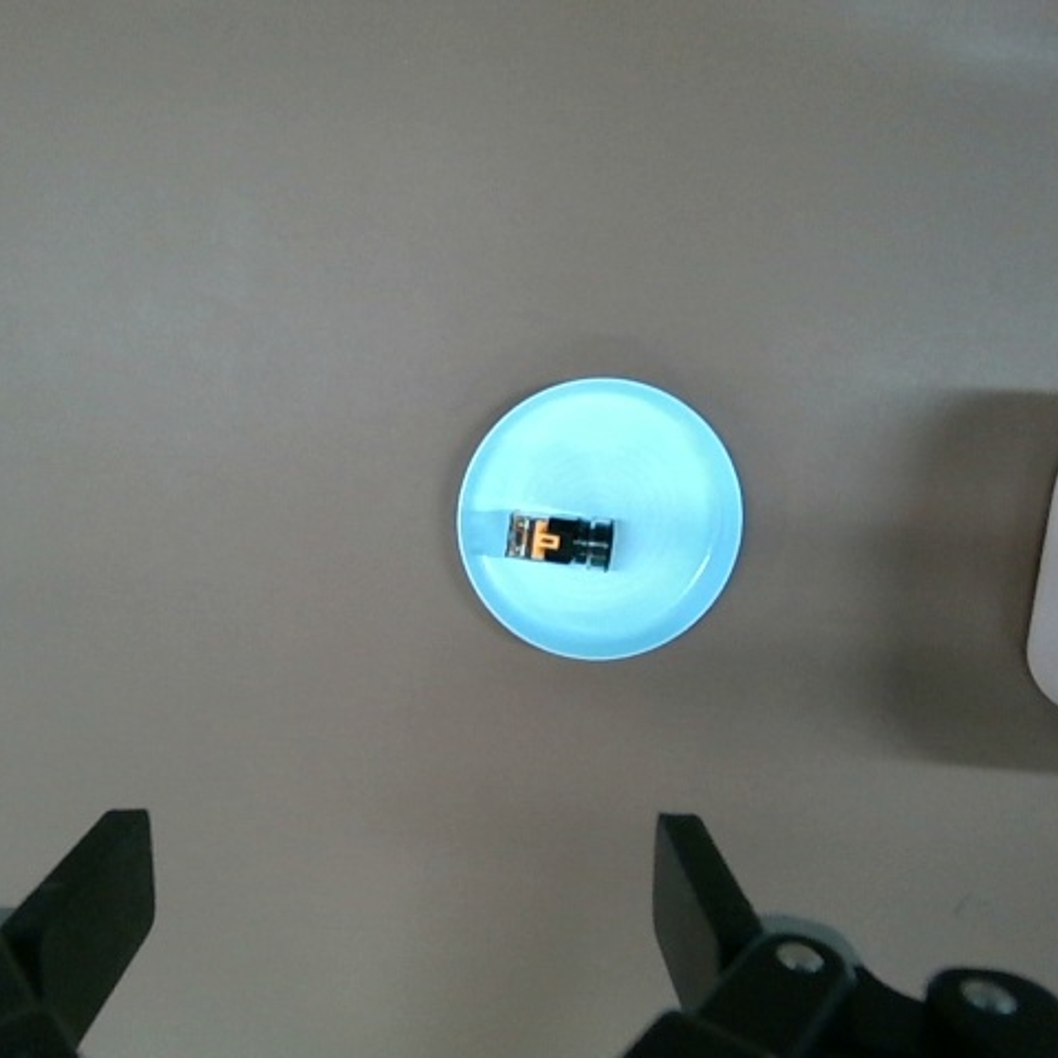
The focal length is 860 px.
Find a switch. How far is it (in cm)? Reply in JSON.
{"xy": [560, 541], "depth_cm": 54.2}
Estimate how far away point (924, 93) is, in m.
0.537
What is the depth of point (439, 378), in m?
0.571
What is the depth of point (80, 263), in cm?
56.8
